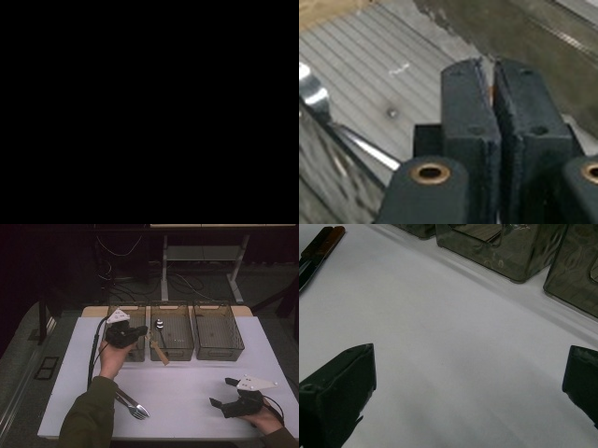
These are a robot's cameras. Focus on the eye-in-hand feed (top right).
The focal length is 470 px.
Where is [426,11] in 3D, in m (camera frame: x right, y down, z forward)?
(-0.017, -0.079, 0.360)

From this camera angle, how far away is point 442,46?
0.366 m

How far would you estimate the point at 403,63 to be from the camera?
0.352m

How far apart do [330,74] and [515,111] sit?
0.268 m

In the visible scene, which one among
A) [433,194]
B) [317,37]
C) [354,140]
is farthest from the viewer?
[317,37]

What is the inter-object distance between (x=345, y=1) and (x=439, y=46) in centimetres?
9.3

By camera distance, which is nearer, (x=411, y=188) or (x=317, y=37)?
(x=411, y=188)

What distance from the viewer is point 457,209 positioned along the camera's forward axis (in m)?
0.064

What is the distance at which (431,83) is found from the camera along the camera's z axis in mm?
341

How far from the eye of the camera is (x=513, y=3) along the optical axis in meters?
0.319

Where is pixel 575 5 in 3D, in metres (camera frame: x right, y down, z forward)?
(0.122, -0.103, 0.443)

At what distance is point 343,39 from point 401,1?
2.31 inches

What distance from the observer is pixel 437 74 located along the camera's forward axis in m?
0.350

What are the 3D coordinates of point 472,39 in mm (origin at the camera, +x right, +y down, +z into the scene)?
(17, -53, 339)

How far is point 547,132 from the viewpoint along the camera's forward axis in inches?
3.14

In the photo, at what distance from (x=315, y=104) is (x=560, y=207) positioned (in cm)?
24.0

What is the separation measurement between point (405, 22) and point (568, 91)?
156 millimetres

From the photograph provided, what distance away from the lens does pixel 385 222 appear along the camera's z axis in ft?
0.203

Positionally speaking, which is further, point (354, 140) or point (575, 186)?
point (354, 140)

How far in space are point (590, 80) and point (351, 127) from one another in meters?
0.152

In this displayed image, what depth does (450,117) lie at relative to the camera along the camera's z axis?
8.6cm

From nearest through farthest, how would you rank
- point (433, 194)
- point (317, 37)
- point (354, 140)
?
point (433, 194), point (354, 140), point (317, 37)
